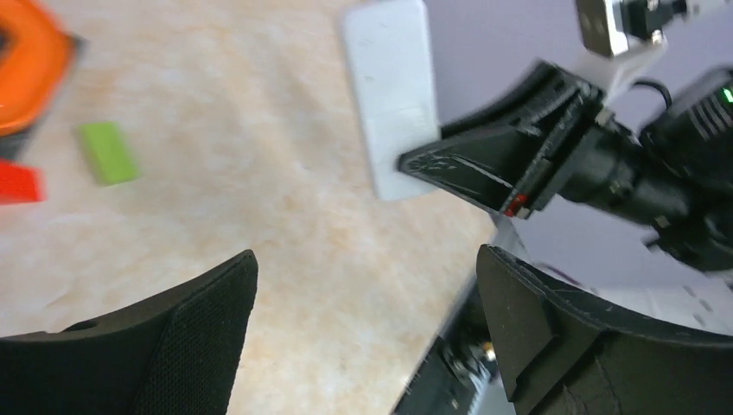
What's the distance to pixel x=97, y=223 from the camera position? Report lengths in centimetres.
29.4 centimetres or so.
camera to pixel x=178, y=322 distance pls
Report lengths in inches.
Somewhere near 3.3 inches.
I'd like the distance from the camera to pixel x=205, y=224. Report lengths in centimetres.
35.7 centimetres from the camera.
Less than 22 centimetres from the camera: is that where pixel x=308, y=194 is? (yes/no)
No.
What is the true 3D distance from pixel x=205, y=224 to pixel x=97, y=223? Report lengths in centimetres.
About 8.6 centimetres, straight-line.
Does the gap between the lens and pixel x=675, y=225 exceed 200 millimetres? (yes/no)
Yes.
